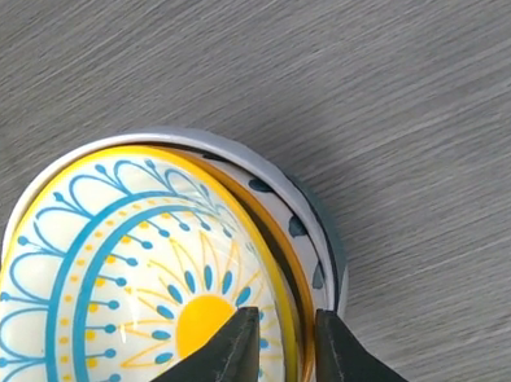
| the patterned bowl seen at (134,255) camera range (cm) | 19.3 |
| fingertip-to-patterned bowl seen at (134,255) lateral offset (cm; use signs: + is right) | -5.8 |
